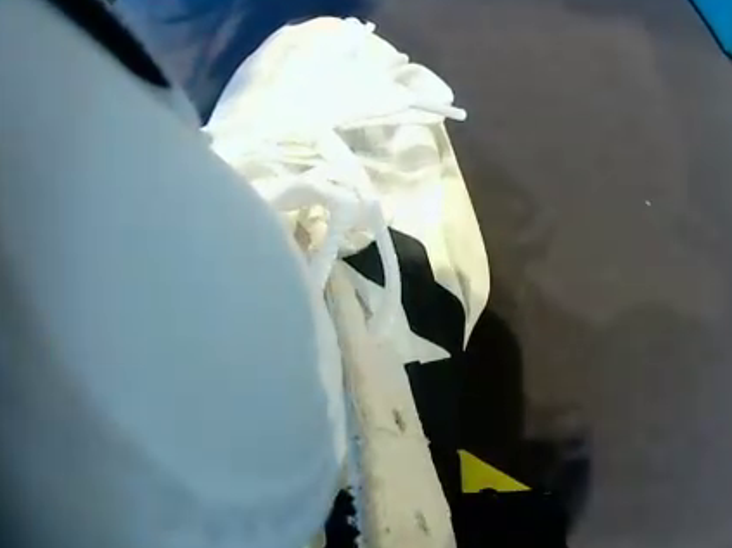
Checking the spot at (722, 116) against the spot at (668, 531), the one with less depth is the spot at (668, 531).
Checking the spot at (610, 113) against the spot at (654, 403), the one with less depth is the spot at (654, 403).
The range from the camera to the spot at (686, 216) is 13.3 centimetres.
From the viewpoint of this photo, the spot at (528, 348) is 14.1 centimetres away.
